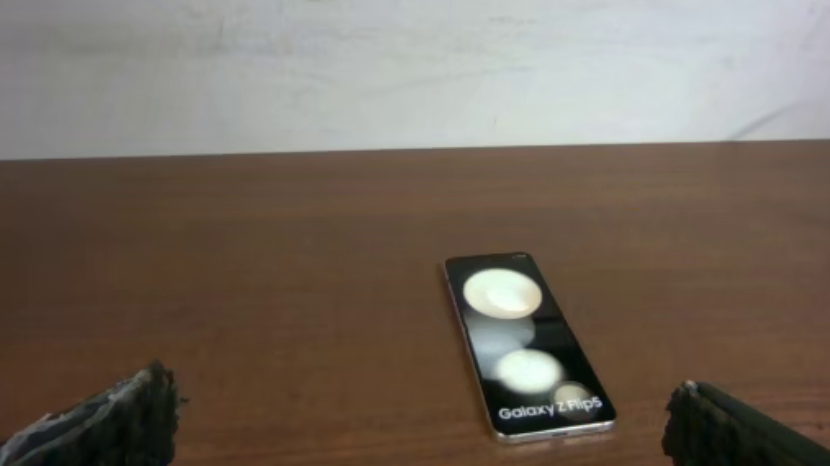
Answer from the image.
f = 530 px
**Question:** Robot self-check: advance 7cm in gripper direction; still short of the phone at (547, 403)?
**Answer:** Yes

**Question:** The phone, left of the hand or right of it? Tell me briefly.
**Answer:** Right, that's it.

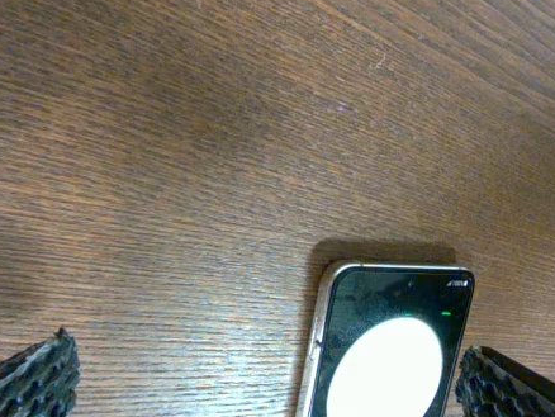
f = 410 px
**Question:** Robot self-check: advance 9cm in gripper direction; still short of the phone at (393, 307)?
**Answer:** No

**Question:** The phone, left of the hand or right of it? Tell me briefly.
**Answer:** Right, that's it.

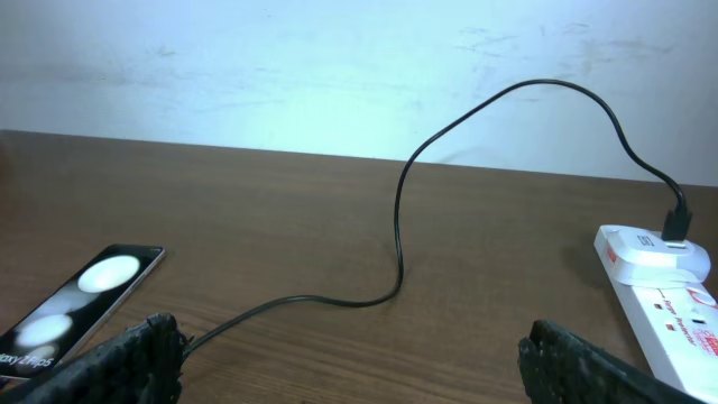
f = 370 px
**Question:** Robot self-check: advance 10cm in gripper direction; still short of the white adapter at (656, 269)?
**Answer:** Yes

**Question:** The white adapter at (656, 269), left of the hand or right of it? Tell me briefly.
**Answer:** Right, that's it.

